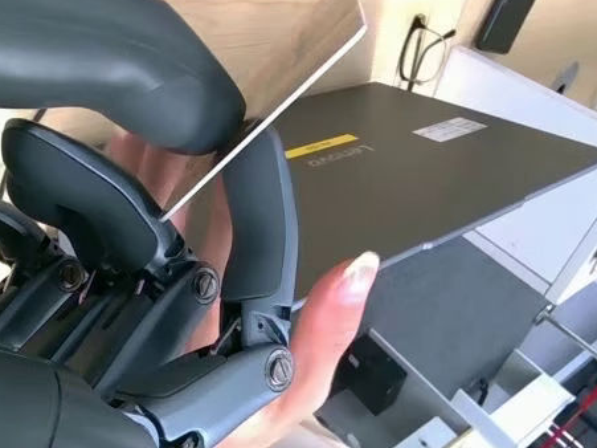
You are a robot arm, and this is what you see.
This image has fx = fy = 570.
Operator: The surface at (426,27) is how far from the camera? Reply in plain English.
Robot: Somewhere near 64.6 cm.
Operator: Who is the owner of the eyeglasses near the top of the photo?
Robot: The photo does not show who owns the eyeglasses, so this cannot be determined.
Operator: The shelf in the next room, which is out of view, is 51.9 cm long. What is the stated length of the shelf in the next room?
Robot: The stated length of the shelf is 51.9 cm.
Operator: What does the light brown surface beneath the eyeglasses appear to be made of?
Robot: Wood or wood-effect laminate
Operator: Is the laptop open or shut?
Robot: The laptop is shut.
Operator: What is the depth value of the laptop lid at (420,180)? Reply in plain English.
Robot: It's 41.4 cm away.
